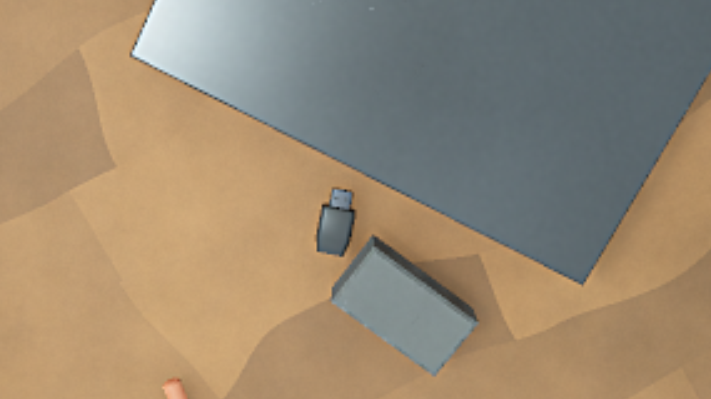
depth of the box at x=435, y=33
Give it in cm.
Approx. 35.5 centimetres
depth of the block at x=402, y=305
Give it in cm.
Approx. 38.4 centimetres
depth of the plug at x=335, y=223
Give it in cm.
Approx. 39.5 centimetres
depth of point x=86, y=123
Give it in cm.
Approx. 39.6 centimetres
